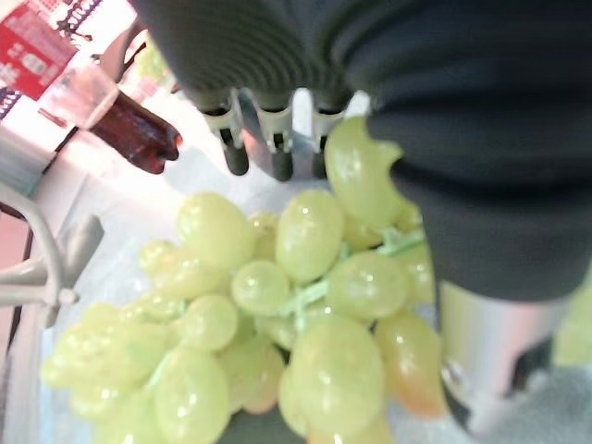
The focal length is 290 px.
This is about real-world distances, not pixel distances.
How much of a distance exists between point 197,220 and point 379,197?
0.063 metres

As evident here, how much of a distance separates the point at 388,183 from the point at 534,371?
60 mm

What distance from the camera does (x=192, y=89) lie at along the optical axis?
9.2cm

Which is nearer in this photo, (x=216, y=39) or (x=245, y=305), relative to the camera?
(x=216, y=39)

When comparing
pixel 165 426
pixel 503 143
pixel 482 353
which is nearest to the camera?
pixel 503 143

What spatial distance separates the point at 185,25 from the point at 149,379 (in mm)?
104

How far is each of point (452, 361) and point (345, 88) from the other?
0.280ft

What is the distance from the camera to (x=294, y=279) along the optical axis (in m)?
0.102

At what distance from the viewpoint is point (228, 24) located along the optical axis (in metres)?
0.065

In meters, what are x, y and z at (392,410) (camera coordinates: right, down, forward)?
(0.030, 0.057, 0.099)

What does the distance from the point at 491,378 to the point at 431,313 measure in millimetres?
42

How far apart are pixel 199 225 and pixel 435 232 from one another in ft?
0.257

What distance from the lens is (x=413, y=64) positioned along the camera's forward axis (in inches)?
1.86

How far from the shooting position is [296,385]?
0.269 ft

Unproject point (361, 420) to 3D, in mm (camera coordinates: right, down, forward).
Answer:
(15, 46, 76)

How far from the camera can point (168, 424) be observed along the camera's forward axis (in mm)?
88

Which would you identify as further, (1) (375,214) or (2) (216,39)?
(1) (375,214)

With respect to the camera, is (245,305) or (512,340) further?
(245,305)

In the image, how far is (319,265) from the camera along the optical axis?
0.321 ft

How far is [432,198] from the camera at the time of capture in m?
0.052

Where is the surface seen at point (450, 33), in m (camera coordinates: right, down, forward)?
(0.021, -0.029, 0.041)

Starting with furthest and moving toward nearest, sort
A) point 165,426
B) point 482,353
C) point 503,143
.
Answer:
point 165,426 > point 482,353 > point 503,143

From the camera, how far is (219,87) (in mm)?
92
